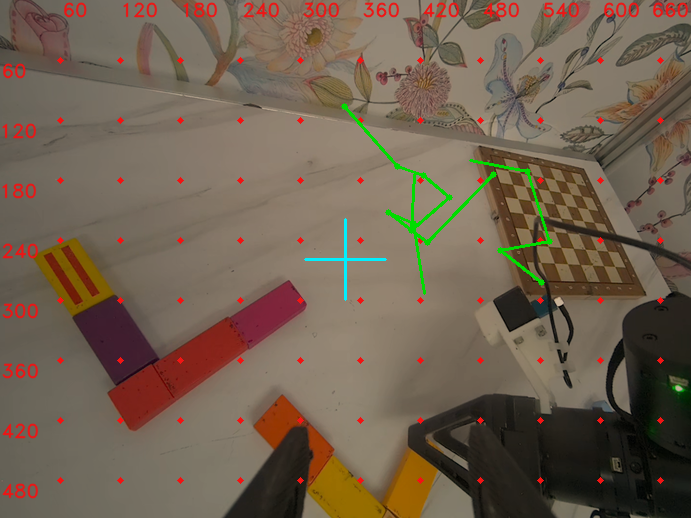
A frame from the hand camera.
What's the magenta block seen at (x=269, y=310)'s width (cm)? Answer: 3.0
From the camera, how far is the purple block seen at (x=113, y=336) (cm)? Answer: 24.3
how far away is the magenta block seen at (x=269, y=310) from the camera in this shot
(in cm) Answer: 29.1
